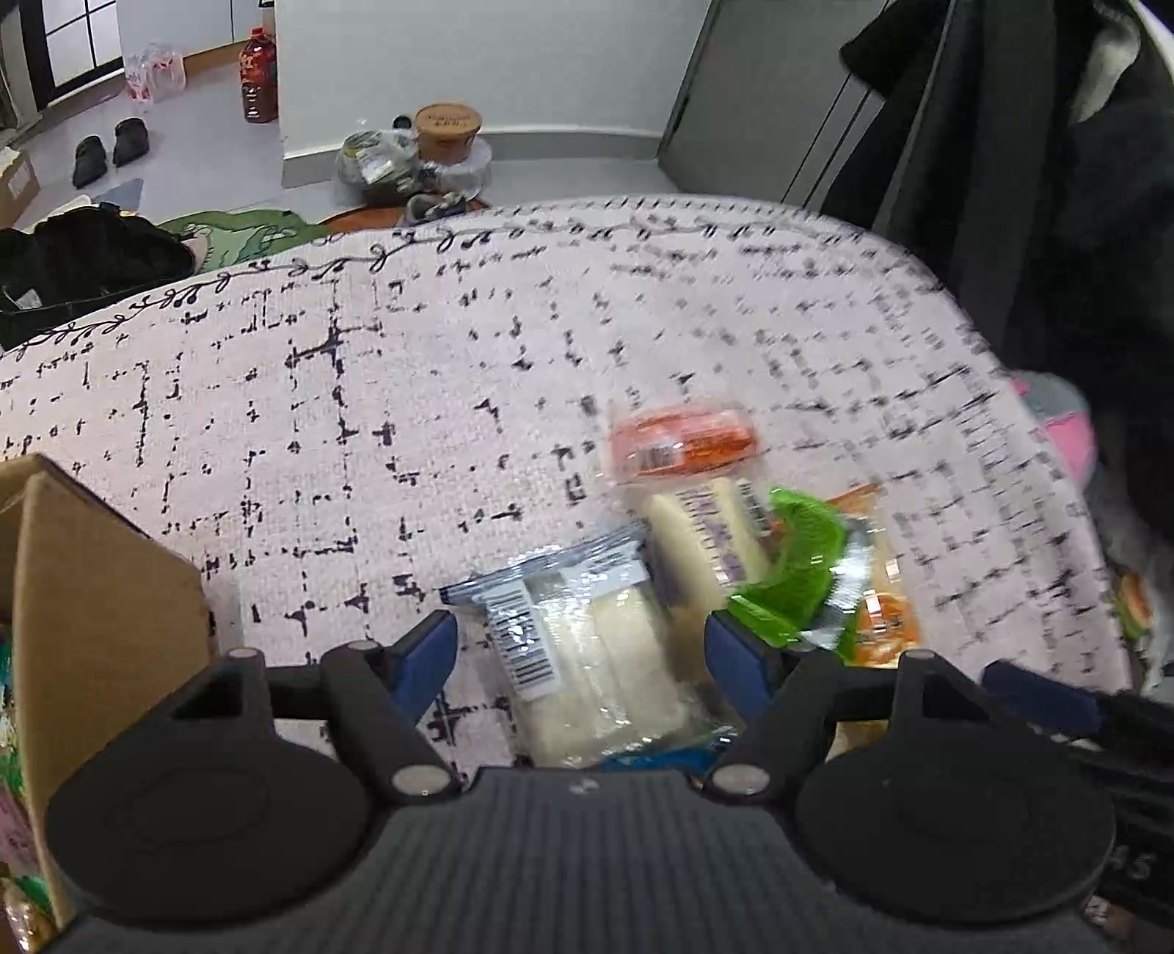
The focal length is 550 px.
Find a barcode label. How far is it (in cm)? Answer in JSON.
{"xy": [515, 624], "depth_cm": 15.0}
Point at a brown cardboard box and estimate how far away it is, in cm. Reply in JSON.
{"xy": [128, 604], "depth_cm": 9.8}
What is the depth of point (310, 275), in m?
0.223
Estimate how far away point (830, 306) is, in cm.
27.3
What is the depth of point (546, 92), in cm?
98.5
